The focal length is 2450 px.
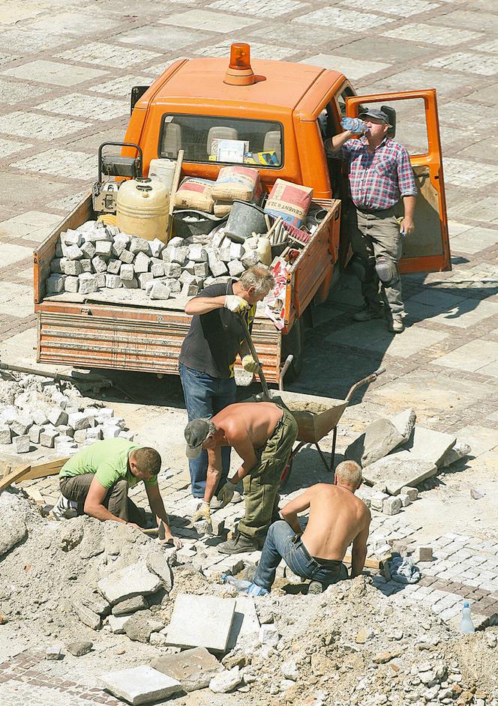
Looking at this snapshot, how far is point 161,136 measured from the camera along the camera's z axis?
2464cm

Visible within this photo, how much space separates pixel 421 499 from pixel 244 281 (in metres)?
2.33

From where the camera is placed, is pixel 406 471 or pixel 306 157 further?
pixel 306 157

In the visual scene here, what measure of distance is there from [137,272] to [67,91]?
18658 mm

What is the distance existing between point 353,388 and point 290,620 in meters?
5.44

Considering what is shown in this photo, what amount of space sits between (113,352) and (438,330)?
17.8 ft

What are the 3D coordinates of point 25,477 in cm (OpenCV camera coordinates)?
(-167, 93, 1831)

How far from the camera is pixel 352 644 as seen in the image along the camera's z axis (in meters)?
14.1

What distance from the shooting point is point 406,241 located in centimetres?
2625

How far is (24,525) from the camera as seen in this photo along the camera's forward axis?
54.4 ft

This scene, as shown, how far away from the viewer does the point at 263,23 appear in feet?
157

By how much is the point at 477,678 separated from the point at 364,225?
1201 cm

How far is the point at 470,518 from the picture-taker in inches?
724

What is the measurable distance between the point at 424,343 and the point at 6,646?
1072cm

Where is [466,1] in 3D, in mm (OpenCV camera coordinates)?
(4640, -7483, 52125)

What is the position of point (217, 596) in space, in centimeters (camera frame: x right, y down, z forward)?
(-20, 155, 1555)

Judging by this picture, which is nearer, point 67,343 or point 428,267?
point 67,343

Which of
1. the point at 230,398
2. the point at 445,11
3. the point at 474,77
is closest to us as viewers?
the point at 230,398

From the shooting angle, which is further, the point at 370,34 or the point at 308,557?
the point at 370,34

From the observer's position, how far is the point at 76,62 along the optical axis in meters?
43.4

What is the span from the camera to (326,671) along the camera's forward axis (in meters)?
13.8

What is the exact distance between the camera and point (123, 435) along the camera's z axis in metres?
20.4

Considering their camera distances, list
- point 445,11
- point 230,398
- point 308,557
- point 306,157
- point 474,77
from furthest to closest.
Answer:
point 445,11 > point 474,77 > point 306,157 > point 230,398 > point 308,557
